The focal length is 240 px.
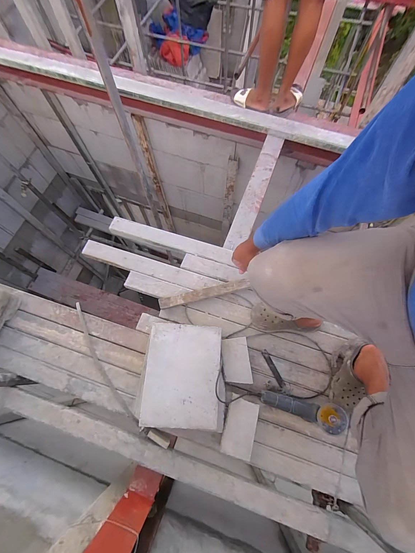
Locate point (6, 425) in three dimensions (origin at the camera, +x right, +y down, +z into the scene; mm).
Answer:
(-952, 713, 1061)

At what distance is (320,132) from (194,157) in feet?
3.412

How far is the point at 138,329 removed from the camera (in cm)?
97.1

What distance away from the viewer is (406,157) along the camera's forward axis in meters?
0.239

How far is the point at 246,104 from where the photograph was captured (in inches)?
60.35

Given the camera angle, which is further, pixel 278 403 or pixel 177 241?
pixel 177 241

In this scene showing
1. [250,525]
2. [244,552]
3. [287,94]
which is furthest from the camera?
[287,94]

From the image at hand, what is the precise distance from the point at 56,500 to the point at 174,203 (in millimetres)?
2567

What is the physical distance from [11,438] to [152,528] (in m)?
0.747

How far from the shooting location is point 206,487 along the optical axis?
75.3 cm

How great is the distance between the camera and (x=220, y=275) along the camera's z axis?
105.4cm

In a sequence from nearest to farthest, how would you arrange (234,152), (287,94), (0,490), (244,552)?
1. (0,490)
2. (244,552)
3. (287,94)
4. (234,152)

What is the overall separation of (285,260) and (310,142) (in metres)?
1.235

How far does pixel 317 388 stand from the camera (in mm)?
886

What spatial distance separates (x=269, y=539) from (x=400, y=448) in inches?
36.66

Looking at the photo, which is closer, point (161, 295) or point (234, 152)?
point (161, 295)

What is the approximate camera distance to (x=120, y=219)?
1196 millimetres

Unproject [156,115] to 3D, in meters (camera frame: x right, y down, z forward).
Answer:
(-0.356, -1.124, 1.785)

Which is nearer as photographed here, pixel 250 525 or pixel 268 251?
pixel 268 251

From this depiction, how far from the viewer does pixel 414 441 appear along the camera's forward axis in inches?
17.75

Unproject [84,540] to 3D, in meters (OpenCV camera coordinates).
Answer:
(-0.336, 0.727, 0.581)

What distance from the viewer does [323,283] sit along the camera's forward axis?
497 millimetres

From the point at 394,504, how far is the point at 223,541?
0.785 metres
